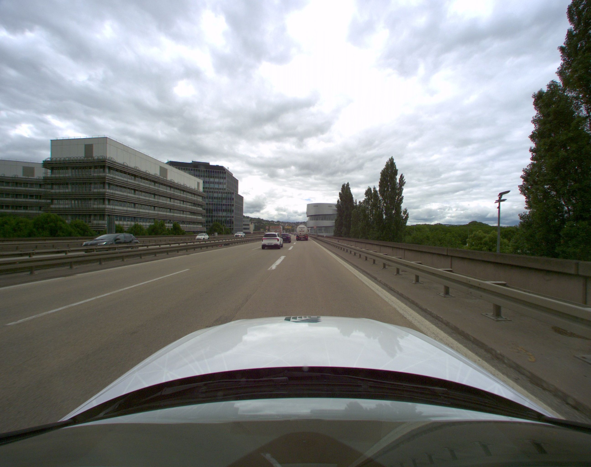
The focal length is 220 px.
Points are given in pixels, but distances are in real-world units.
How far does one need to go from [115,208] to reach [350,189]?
68.9m

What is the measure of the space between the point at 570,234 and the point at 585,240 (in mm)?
515

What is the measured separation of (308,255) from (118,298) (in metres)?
11.2

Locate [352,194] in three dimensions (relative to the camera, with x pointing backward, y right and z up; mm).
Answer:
(-70188, 16667, 11746)

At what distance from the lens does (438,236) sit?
1799 inches

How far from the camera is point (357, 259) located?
12.3 meters

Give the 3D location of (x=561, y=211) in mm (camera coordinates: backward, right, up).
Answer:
(-12306, 14577, 1146)

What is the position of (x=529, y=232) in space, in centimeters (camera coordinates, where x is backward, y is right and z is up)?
(-1262, 1310, -2)

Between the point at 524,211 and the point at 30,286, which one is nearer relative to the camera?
the point at 30,286

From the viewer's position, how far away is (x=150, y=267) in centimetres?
1042

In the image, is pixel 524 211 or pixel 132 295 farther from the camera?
pixel 524 211

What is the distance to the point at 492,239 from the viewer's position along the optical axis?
40501 millimetres

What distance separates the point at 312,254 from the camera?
1587 centimetres

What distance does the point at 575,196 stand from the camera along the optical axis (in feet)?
35.8

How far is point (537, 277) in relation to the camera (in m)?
4.02

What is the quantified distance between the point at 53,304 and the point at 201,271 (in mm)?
4420

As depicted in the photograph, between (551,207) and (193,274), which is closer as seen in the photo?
(193,274)

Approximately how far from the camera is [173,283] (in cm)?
690

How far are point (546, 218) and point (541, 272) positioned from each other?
12.5 m

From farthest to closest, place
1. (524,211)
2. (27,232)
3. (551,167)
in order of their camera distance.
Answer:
(27,232) → (524,211) → (551,167)

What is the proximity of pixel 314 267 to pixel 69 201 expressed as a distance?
271ft

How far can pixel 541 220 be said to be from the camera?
12055mm

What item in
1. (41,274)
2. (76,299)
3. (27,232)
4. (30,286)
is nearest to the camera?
(76,299)
